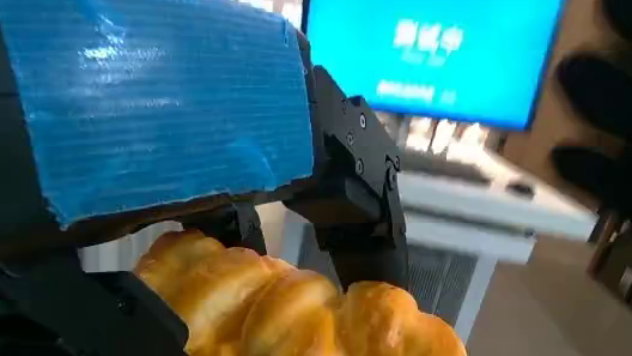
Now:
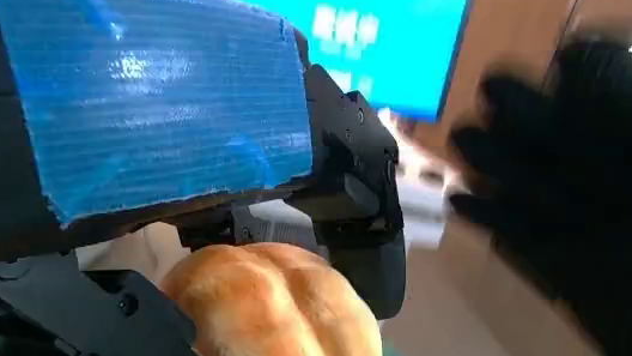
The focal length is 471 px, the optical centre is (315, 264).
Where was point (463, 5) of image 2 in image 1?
[557, 7]
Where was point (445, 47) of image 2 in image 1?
[536, 53]
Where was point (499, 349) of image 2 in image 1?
out of view
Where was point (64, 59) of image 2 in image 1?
on the gripper
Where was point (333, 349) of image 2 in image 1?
moved
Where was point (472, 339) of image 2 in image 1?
out of view
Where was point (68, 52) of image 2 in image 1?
on the gripper
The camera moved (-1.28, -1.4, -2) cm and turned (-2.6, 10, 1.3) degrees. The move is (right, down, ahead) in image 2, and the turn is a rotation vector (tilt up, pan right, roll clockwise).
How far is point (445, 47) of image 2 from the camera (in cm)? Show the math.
Match in image 1: (536, 53)
Lens distortion: small
Without the rotation = (536, 53) rotated by (2.6, -10, -1.3) degrees = (441, 37)
Parallax in y = 37 − 47 = -10 px
Pixels from centre = 37 − 264 = -227 px
Depth = (focal length × move down − pixels from centre × move ahead) ÷ parallax = (471 × (-1.4) − (-227) × (-2)) ÷ (-10) = (-659.4 − 454) ÷ (-10) = -1113.4 ÷ (-10) = 111.3 cm
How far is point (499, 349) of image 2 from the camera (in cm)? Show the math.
Match in image 1: out of view, so can't triangulate
Depth by eye ≈ 207.8 cm
